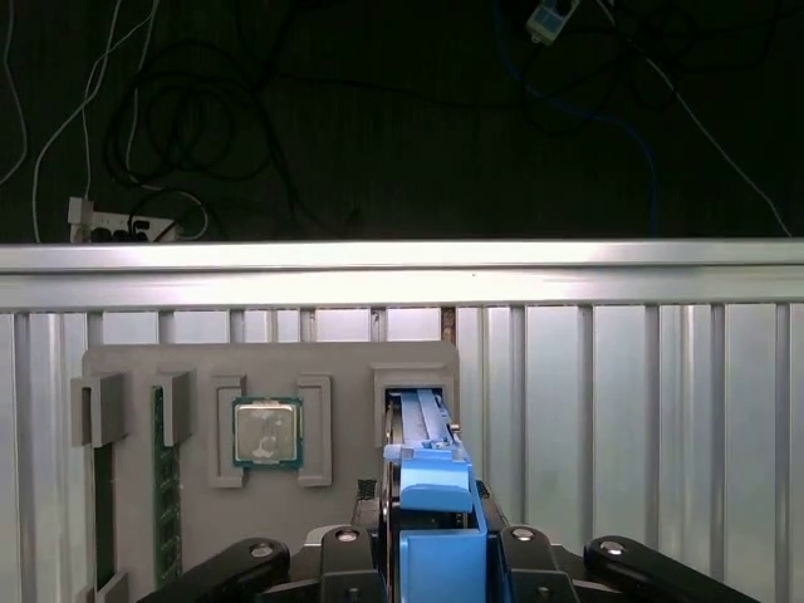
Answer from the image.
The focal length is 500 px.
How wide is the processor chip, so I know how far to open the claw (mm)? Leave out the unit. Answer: 35
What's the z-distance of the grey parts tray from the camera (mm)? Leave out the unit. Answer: 272
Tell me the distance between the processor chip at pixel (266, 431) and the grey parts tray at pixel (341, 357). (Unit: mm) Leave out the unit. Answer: 54
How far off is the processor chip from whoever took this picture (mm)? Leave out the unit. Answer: 258
